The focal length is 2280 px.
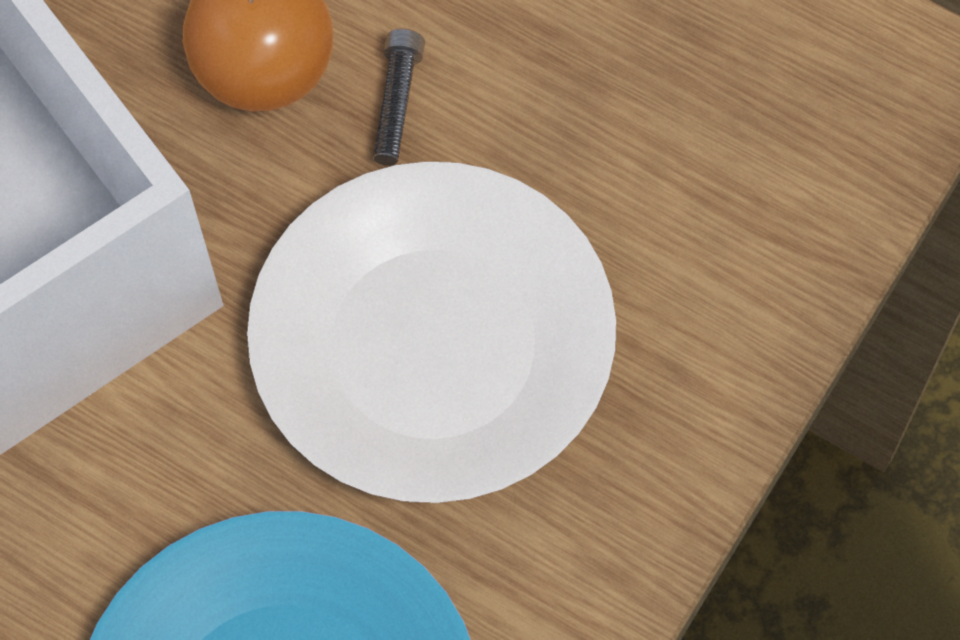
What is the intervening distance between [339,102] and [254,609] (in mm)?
248

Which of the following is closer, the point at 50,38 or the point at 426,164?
the point at 50,38

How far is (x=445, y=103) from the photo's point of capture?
1073 mm

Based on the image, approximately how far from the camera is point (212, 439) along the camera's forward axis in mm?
1010

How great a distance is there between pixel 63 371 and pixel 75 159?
12.5 cm

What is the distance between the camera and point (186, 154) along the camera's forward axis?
1065mm

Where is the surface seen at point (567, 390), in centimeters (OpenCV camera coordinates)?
(3.8, 3.1, 100.1)

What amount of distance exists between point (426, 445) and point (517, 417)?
4.2 centimetres

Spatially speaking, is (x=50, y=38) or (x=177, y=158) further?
(x=177, y=158)

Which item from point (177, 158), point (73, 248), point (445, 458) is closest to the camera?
point (73, 248)

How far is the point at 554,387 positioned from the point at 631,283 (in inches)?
2.61

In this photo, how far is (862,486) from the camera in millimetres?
1955

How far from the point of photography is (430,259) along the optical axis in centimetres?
103.8

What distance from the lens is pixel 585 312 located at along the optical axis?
101.3 centimetres

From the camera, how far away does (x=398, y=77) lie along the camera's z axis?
3.486ft

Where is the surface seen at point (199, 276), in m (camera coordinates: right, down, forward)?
(-0.122, -0.019, 0.994)

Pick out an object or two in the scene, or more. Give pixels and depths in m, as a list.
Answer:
- bolt [397,91]: 1.059 m

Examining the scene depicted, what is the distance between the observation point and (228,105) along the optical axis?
107.4 centimetres
